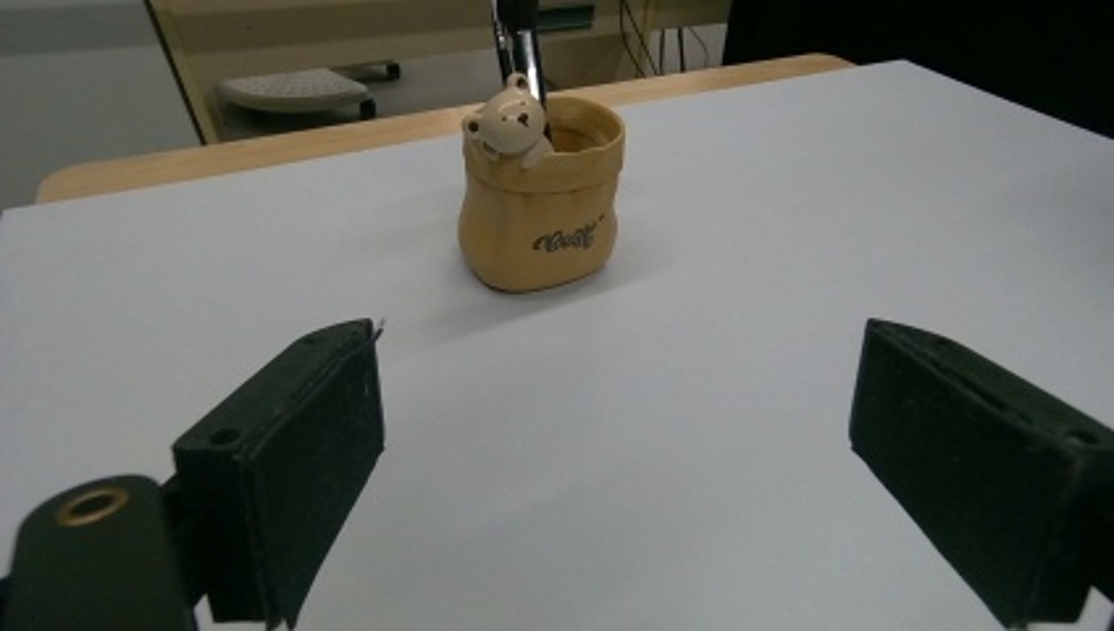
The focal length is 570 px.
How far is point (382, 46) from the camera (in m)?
1.36
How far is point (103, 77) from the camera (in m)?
1.10
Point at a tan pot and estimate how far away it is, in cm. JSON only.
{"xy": [539, 227], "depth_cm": 27.1}
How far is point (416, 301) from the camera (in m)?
0.29
